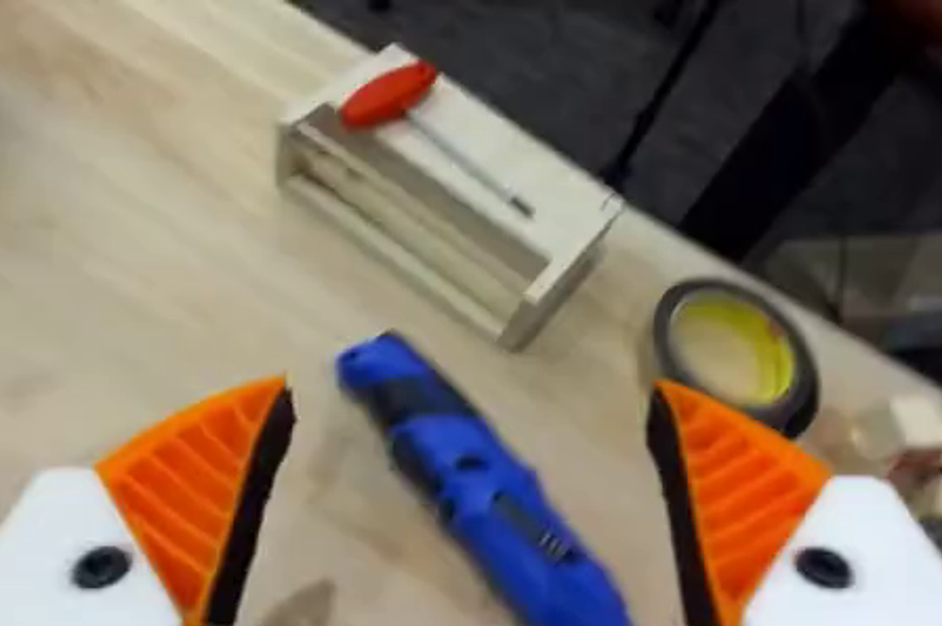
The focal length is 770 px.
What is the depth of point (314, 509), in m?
0.387
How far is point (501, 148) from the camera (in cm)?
46.9
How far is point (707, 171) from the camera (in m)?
1.953
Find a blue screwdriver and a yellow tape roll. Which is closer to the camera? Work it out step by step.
Blue screwdriver: at (488, 505), depth ≈ 36.5 cm
Yellow tape roll: at (730, 347), depth ≈ 50.0 cm
Depths: 36.5 < 50.0
Closer to the camera: blue screwdriver
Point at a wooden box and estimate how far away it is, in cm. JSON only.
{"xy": [446, 192], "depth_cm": 44.5}
